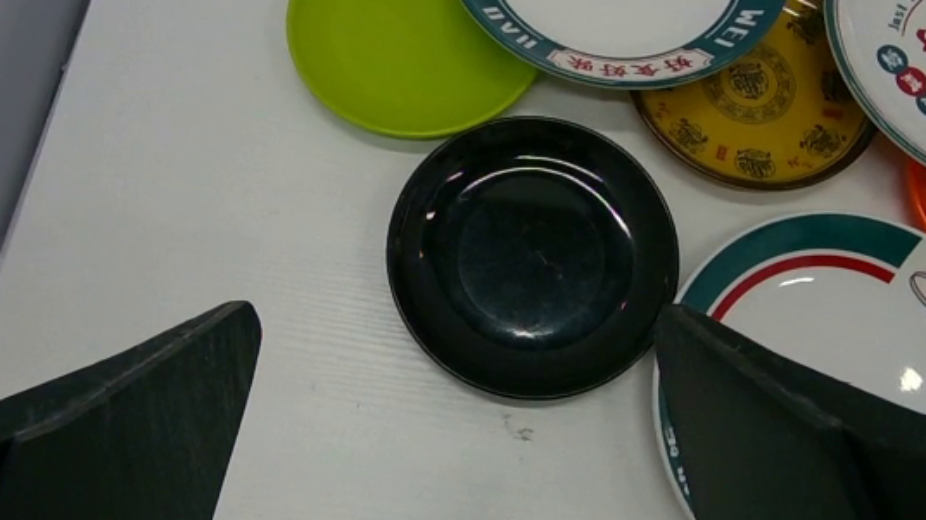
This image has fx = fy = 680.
Operator: Moving the green-and-red-banded plate near [861, 315] toward the lime-green plate near [394, 21]: is that a move to the left or to the right in this view?
(a) right (b) left
Robot: b
Operator: Which horizontal direction does the brown plate near [757, 116] take toward the lime-green plate near [394, 21] in this image, right or left?
(a) left (b) right
Robot: a
Operator: In the frame, is the black plate near [532, 254] to the right or to the left of the green-and-red-banded plate near [861, 315]?
(a) left (b) right
Robot: a
